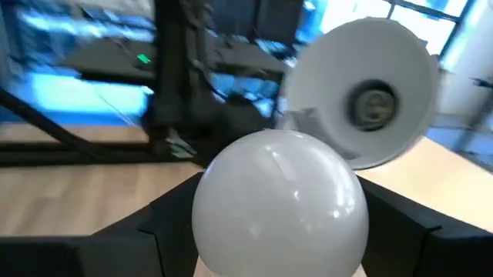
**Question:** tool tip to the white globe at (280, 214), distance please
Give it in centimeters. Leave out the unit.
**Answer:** 4.0

